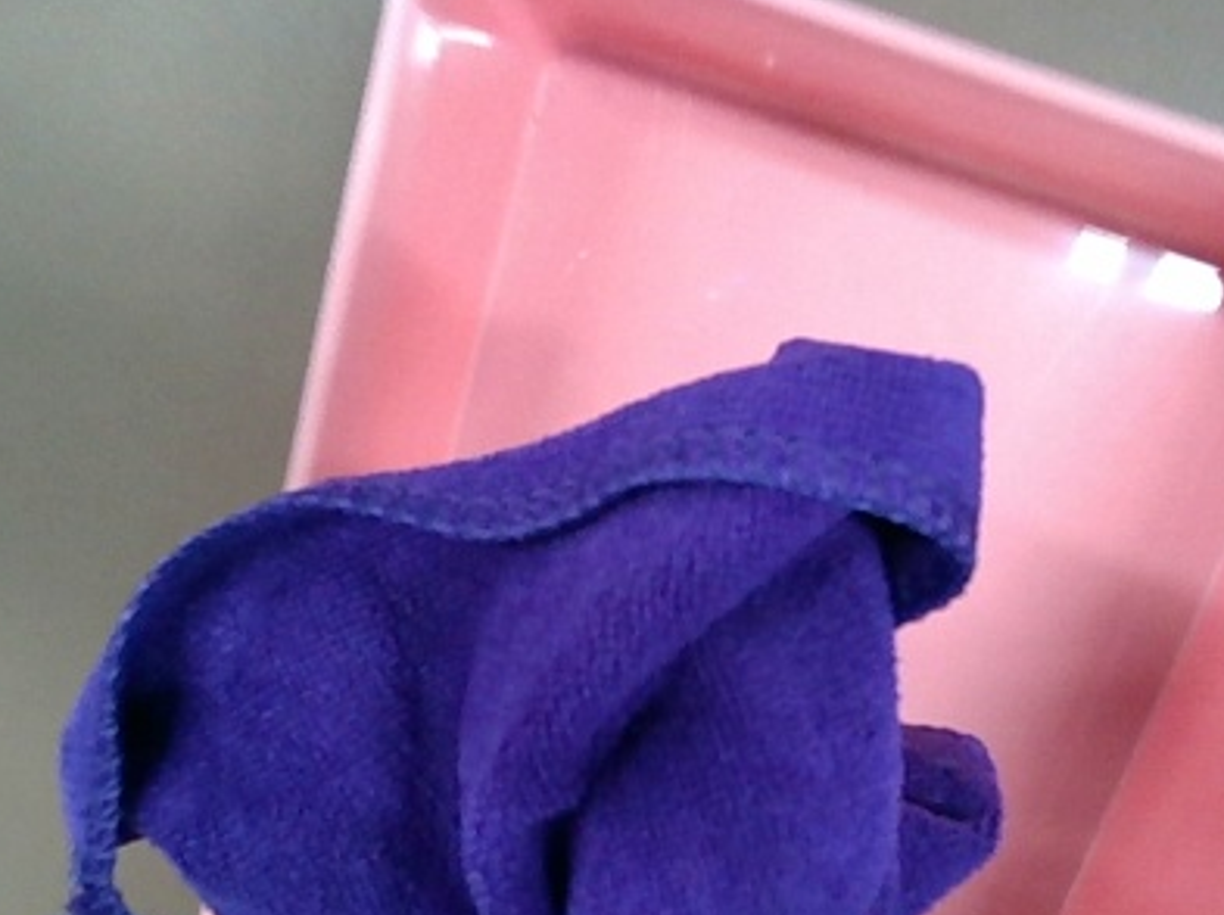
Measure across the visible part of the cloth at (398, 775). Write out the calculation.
Real size ≈ 10.4 cm
Edge pixels: (70, 833), (895, 688)
Size in the image = sqrt((895 - 70)^2 + (833 - 688)^2) = 838 px
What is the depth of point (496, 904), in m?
0.132
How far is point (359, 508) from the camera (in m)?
0.143
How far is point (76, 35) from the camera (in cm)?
31.7
